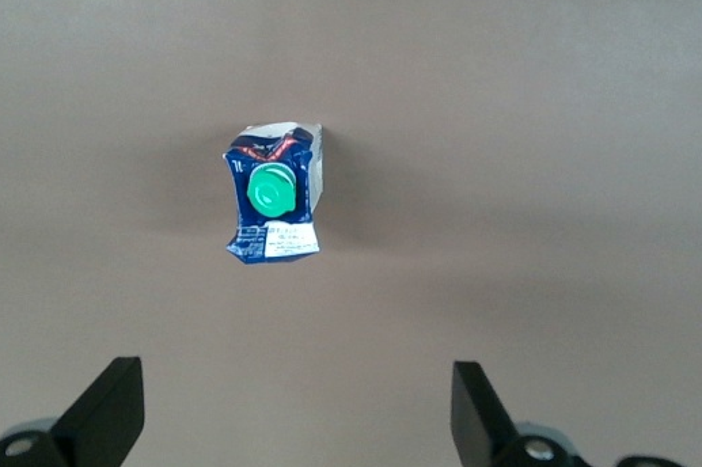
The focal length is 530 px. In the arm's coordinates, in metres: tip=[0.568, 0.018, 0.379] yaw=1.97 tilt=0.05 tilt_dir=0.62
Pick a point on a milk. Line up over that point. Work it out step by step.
Milk: at (274, 194)
Spot straight below the gripper: (315, 225)
Error right in the image ~ -0.026 m
Error up in the image ~ 0.022 m
Image right, in the arm's axes = (cos(yaw), sin(yaw)) = (cos(1.97), sin(1.97)) = (-0.389, 0.921)
Image up, in the arm's axes = (-sin(yaw), cos(yaw)) = (-0.921, -0.389)
Move = error right * image right + error up * image up = -0.026 * (-0.389, 0.921) + 0.022 * (-0.921, -0.389) = (-0.010, -0.033) m
Target = tip + move = (0.568, 0.018) + (-0.010, -0.033) = (0.558, -0.015) m
Distance to move = sqrt((-0.010)**2 + (-0.033)**2) = 0.034 m
Lined up before moving (within 0.02 m)? 0.034 >= 0.02, so no
